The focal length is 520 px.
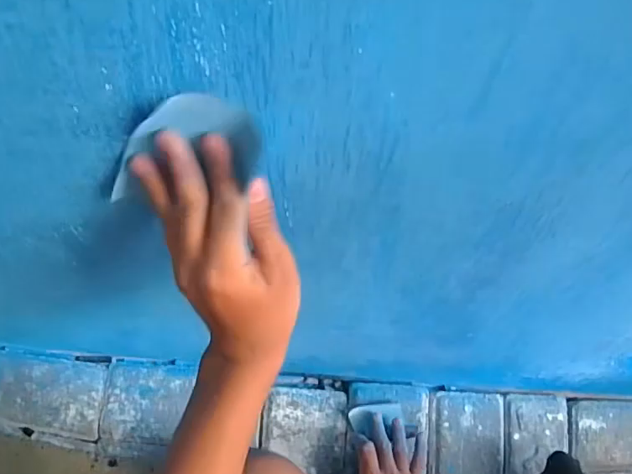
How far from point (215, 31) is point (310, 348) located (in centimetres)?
44.7

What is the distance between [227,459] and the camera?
0.30 metres

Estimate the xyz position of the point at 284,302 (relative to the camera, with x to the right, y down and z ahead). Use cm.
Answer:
(-2.0, 4.1, 32.4)

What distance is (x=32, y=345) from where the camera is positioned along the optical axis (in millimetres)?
639

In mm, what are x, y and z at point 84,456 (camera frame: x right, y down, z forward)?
(-297, 274, 568)

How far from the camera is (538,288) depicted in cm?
41.5

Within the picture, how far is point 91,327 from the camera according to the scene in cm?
55.8

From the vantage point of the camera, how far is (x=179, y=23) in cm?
22.2

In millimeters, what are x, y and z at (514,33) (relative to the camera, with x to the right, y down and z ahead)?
(92, -97, 214)

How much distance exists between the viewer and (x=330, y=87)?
25.7 cm

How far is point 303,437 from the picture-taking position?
603 mm

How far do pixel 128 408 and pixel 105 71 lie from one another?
1.621 ft

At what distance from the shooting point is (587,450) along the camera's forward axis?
0.61 m

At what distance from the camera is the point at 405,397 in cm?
63.1

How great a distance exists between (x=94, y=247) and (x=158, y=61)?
0.21 m

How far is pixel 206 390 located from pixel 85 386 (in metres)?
0.39
